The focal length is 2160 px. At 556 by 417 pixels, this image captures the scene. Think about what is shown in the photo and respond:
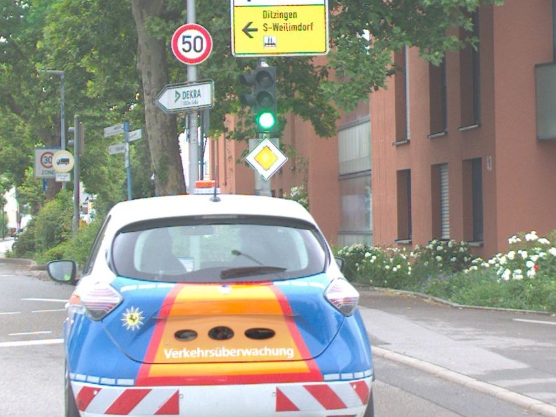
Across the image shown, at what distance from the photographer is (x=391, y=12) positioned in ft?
105

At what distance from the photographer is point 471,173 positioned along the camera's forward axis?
40.3 meters

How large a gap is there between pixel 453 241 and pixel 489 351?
17733mm

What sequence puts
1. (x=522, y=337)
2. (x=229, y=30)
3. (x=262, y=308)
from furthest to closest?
(x=229, y=30), (x=522, y=337), (x=262, y=308)

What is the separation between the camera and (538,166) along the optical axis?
36.4 meters

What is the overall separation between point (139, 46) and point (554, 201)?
8401 millimetres

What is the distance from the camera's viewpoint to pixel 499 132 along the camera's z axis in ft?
123

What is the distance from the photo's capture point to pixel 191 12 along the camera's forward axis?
37094 mm

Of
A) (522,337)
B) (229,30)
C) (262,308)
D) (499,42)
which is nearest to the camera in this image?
(262,308)

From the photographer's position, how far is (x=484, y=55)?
3928 cm

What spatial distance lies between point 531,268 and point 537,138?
23.4 feet

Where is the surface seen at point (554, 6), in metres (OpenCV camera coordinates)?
(4.67, -3.38, 36.41)

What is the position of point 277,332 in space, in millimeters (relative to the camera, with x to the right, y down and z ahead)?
(-5, 638, 11202)

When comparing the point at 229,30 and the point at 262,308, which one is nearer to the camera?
the point at 262,308

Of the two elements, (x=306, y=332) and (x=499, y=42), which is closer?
(x=306, y=332)

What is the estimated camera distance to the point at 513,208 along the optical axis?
36.5m

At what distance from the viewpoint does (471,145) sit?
40108mm

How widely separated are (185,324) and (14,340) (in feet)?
43.8

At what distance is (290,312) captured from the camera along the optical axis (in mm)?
11245

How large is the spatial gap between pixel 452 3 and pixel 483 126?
769cm

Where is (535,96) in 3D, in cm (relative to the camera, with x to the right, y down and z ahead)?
(435, -188, 3639)

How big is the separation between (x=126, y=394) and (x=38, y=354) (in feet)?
36.0
